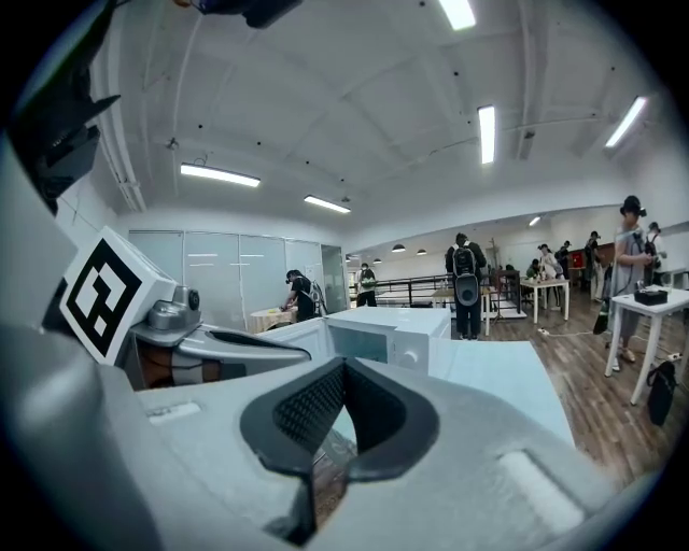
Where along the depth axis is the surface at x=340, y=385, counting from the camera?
Around 95 mm.
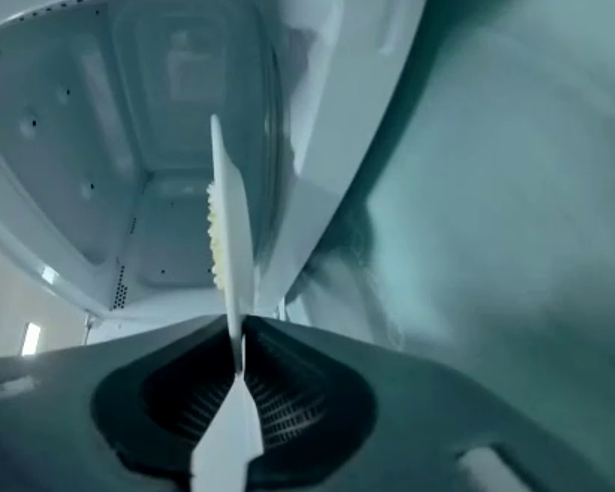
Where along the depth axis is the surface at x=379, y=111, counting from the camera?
Around 72 mm.
